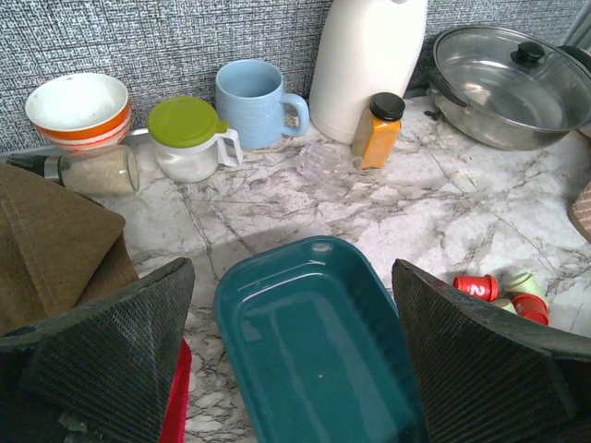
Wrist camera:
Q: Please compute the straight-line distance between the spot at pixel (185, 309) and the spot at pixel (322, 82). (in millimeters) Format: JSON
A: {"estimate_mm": 437}
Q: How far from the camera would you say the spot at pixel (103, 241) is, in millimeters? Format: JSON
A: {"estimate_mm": 321}
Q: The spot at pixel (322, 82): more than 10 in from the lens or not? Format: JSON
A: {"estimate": true}
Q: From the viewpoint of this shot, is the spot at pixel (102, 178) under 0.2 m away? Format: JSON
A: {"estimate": false}
